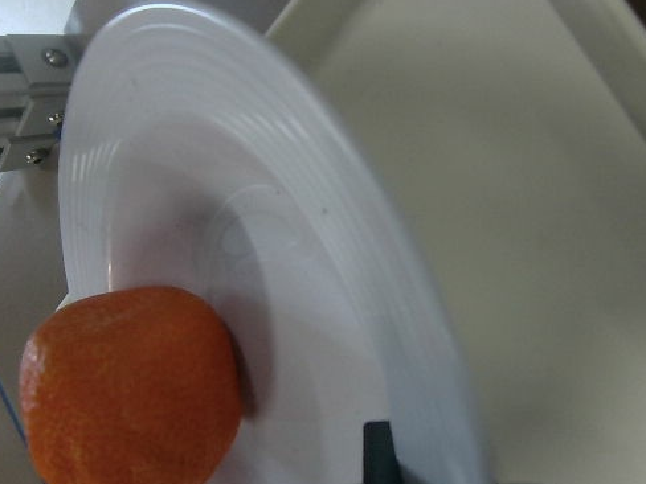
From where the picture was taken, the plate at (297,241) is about 7.0 in away.
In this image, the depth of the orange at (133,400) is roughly 7.2 in.
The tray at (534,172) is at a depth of 5.9 in.
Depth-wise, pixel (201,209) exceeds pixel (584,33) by 2.6 in.
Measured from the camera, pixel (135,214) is 8.5 in away.
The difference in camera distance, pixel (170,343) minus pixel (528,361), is 1.2 in.
